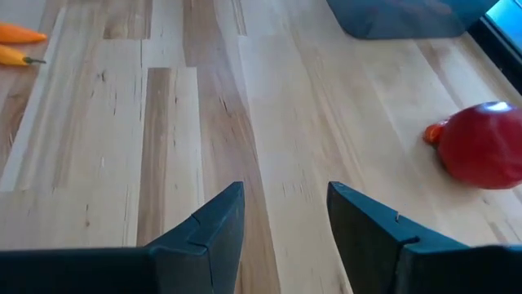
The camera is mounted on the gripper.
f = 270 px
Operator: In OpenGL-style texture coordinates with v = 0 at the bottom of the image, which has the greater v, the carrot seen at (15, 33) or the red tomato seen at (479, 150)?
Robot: The carrot
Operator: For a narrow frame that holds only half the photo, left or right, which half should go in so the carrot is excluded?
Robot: Right
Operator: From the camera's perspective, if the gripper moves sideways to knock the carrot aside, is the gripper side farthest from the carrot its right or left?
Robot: Right
